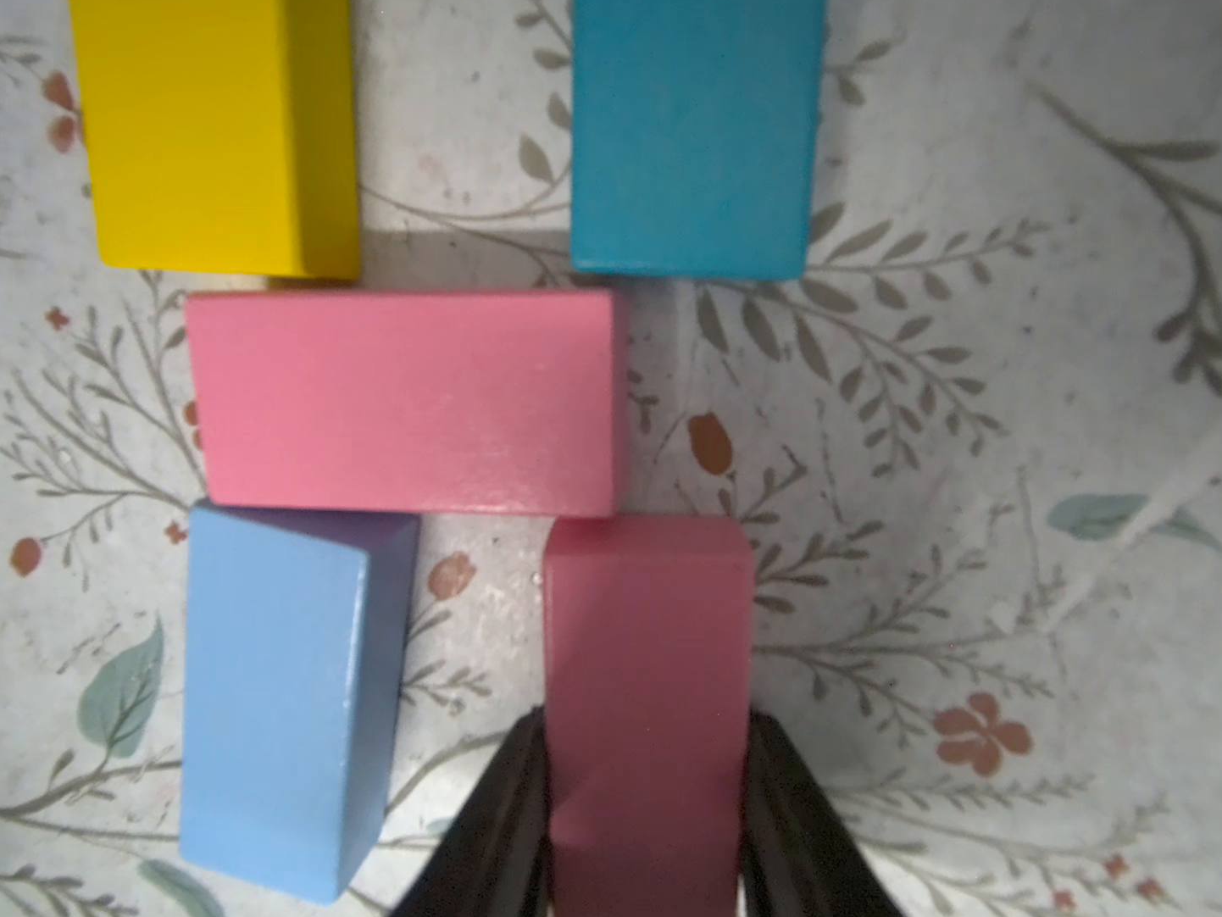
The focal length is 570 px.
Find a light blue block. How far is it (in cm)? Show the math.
Pixel: (286, 707)
Edges: (282, 891), (305, 511)
Apparent span = sqrt((305 - 282)^2 + (891 - 511)^2) = 381 px
Real span ≈ 6.1 cm
Distance from the camera = focal length * real span / apparent span = 570 * 6.1 / 381 = 9.1 cm
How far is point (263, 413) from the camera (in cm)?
8.1
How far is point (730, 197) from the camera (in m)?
0.07
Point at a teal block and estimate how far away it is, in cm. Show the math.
Pixel: (695, 98)
Edges: (572, 98), (818, 101)
Apparent span = sqrt((818 - 572)^2 + (101 - 98)^2) = 246 px
Real span ≈ 2.9 cm
Distance from the camera = focal length * real span / apparent span = 570 * 2.9 / 246 = 6.7 cm
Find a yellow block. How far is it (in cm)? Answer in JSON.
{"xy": [216, 98], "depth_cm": 7.3}
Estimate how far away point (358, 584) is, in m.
0.08
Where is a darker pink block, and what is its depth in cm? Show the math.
Pixel: (648, 626)
Edges: (546, 727), (747, 727)
Apparent span = 747 - 546 = 201 px
Real span ≈ 2.9 cm
Distance from the camera = focal length * real span / apparent span = 570 * 2.9 / 201 = 8.2 cm
